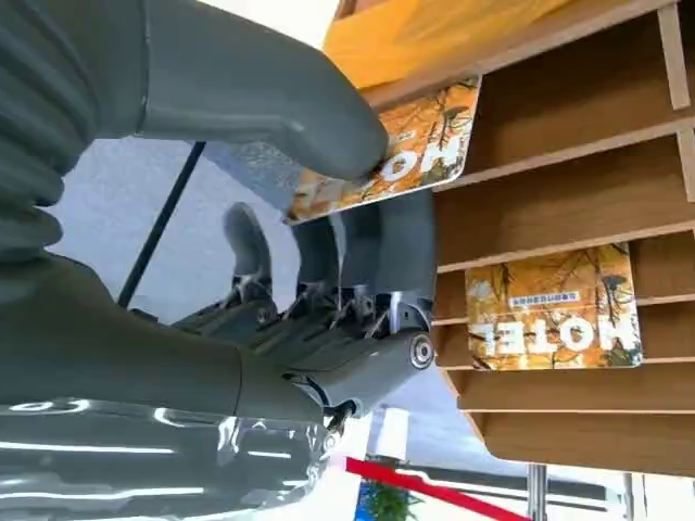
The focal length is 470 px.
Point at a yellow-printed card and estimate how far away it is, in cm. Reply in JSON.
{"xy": [552, 306], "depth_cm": 14.8}
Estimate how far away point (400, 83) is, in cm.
13.0
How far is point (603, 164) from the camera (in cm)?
13.5
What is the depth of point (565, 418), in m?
0.196
